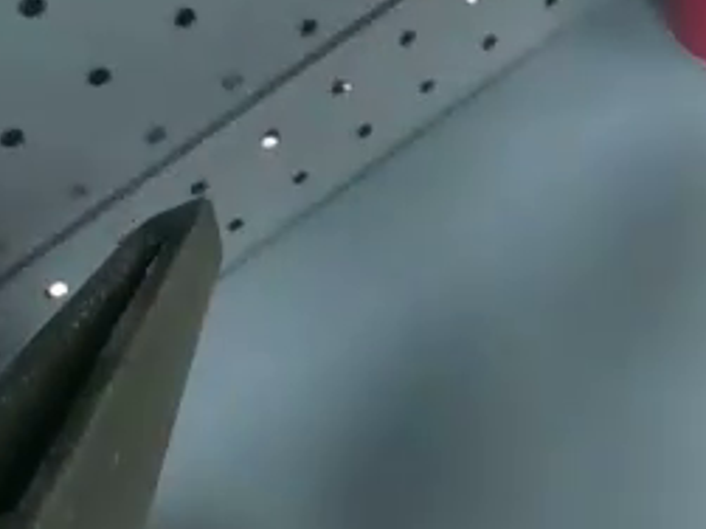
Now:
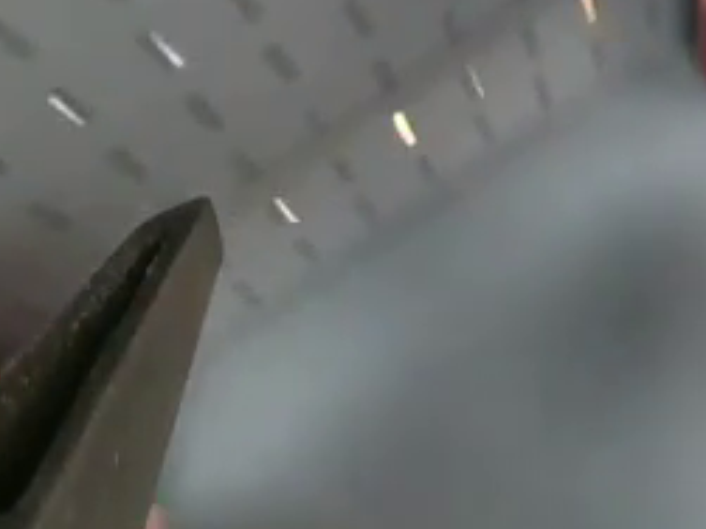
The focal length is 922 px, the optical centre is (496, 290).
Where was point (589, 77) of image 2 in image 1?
[544, 28]
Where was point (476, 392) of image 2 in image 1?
[431, 379]
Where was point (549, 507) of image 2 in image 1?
[513, 504]
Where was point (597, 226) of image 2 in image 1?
[557, 192]
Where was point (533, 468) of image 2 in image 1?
[494, 461]
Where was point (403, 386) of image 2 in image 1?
[351, 375]
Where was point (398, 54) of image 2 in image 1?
[325, 7]
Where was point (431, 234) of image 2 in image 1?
[377, 207]
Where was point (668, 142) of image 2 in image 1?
[632, 97]
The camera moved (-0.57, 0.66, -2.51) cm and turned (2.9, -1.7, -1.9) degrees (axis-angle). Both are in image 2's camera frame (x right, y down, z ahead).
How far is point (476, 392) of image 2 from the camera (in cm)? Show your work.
In image 1: (431, 379)
Lens distortion: small
With the camera's turn undone = (431, 379) rotated by (-2.9, 1.7, 1.9) degrees = (454, 424)
Disparity in y = 424 − 392 = 32 px
Pixels from centre = 424 − 290 = 134 px
Depth = (focal length × move down − pixels from centre × move ahead) / disparity = (922 × 0.66 − 134 × (-2.51)) / 32 = (608.52 − (-336.34)) / 32 = 944.86 / 32 = 29.5 cm
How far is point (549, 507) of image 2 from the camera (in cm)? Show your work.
In image 1: (513, 504)
Lens distortion: small
With the camera's turn undone = (513, 504) rotated by (-2.9, 1.7, 1.9) degrees = (533, 555)
Disparity in y = 555 − 507 = 48 px
Pixels from centre = 555 − 290 = 265 px
Depth = (focal length × move down − pixels from centre × move ahead) / disparity = (922 × 0.66 − 265 × (-2.51)) / 48 = (608.52 − (-665.15)) / 48 = 1273.67 / 48 = 26.5 cm
